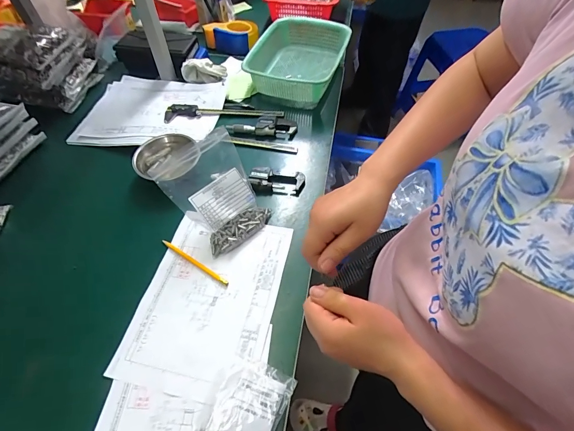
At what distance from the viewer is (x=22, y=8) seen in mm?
678

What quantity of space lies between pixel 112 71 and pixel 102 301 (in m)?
0.572

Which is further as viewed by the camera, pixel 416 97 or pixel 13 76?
pixel 416 97

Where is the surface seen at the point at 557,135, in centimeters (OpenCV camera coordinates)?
(15.9, -4.7, 19.3)

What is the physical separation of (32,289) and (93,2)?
68.1 centimetres

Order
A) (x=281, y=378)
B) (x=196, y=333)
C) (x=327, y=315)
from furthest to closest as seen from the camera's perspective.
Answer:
(x=196, y=333) > (x=281, y=378) > (x=327, y=315)

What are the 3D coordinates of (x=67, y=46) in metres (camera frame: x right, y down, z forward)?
(-0.463, -0.356, 0.690)

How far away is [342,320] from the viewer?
295 mm

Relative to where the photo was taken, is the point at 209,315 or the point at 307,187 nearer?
the point at 209,315

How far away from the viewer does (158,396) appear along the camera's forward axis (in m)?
0.440

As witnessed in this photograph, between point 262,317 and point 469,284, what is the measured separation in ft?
1.112

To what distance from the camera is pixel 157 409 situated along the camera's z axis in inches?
17.01

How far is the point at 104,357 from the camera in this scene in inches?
19.92

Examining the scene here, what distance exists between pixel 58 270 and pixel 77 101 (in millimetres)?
400

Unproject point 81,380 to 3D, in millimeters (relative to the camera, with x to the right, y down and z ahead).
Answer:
(-308, 247, 489)

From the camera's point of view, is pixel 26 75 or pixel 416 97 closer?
pixel 26 75

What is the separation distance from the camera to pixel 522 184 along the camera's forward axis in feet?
0.652

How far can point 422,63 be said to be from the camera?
1.600m

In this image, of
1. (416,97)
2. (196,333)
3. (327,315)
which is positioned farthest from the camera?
(416,97)

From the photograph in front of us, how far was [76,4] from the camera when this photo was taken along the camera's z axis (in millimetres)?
898

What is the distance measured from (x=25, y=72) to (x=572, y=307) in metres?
0.906

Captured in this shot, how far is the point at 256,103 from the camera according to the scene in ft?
2.596

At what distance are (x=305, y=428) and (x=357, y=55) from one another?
154.3cm
